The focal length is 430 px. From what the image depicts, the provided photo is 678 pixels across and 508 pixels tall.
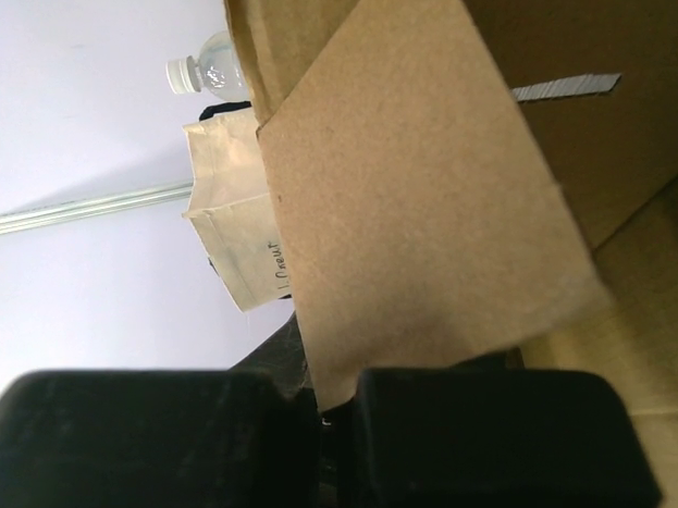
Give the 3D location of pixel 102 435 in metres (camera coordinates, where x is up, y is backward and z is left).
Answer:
(-0.014, -0.032, 0.018)

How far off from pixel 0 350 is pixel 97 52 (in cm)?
65.5

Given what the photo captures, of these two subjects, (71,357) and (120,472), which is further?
(71,357)

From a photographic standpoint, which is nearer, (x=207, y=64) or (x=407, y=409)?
(x=407, y=409)

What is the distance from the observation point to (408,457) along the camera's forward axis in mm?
31

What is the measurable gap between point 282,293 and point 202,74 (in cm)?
29.3

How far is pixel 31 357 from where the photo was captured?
2.777 feet

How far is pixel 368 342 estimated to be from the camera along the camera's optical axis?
0.251ft

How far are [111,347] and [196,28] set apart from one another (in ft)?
2.039

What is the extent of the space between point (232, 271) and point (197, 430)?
0.523 meters

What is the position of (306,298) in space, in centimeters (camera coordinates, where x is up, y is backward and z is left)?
(-1.0, -9.2, 0.7)

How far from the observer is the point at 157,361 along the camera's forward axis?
2.722 ft

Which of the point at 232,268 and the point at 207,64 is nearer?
the point at 207,64

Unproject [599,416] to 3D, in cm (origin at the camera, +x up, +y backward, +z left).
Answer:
(-1.3, -3.3, -2.0)

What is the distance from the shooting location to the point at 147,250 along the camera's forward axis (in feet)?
2.942

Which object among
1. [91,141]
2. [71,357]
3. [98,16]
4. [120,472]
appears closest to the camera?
[120,472]

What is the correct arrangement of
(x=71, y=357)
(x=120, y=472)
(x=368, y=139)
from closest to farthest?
1. (x=120, y=472)
2. (x=368, y=139)
3. (x=71, y=357)

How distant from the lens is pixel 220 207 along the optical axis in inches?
20.19

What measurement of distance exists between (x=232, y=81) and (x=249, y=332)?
0.551m

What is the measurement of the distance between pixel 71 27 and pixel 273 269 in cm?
39.6

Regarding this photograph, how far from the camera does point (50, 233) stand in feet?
3.017

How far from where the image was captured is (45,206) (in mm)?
905

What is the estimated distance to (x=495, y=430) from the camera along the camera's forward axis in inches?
1.26
